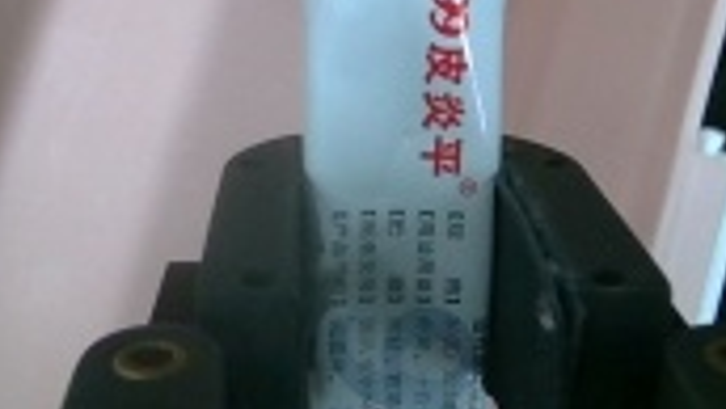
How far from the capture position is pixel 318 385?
0.097 metres

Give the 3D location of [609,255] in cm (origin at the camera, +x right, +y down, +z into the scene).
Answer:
(2.1, 0.4, 8.1)

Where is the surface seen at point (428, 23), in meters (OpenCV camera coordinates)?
(0.006, -0.018, 0.089)

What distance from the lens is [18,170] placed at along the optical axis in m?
0.247

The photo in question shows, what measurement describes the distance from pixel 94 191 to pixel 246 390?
189 mm

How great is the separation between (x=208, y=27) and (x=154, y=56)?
0.71 inches

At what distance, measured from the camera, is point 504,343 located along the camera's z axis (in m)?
0.093

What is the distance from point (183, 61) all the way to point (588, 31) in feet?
0.375

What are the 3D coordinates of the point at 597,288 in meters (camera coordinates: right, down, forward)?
(0.019, 0.007, 0.076)

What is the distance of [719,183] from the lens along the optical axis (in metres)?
0.158

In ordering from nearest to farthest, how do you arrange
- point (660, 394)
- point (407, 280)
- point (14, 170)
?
point (660, 394), point (407, 280), point (14, 170)

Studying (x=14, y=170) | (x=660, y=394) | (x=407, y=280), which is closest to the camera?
(x=660, y=394)

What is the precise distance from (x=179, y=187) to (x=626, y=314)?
19.7cm

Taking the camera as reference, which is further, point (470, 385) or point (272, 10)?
point (272, 10)

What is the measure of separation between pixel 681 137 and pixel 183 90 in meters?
0.148

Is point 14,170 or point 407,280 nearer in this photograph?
point 407,280

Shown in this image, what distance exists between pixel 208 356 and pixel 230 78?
200mm

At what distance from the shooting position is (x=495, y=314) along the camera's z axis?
9.6 centimetres

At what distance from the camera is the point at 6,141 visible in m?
0.246

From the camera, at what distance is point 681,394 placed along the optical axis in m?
0.070

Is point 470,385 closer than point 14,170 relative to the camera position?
Yes

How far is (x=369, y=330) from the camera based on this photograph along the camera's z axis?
96 millimetres

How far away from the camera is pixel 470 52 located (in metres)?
0.090
